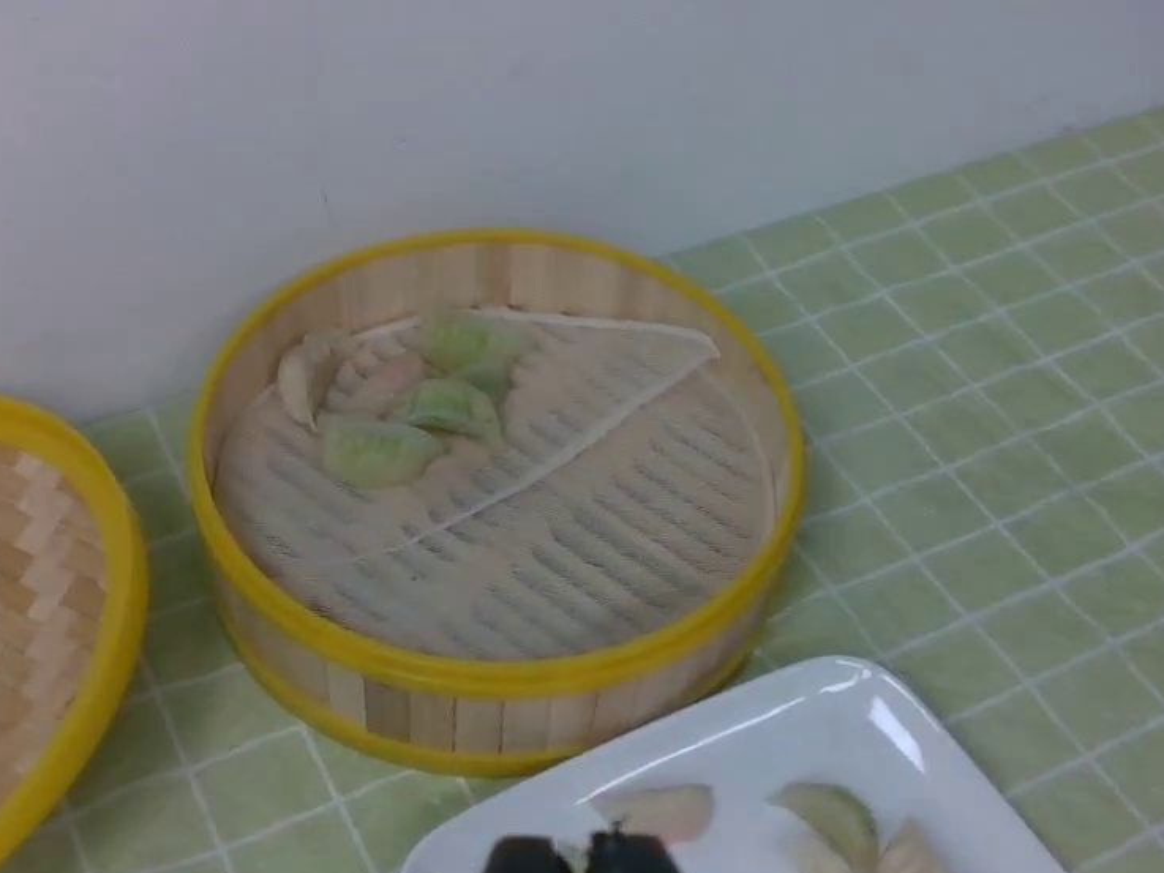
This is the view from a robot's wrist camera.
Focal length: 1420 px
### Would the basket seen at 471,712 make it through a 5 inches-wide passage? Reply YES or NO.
NO

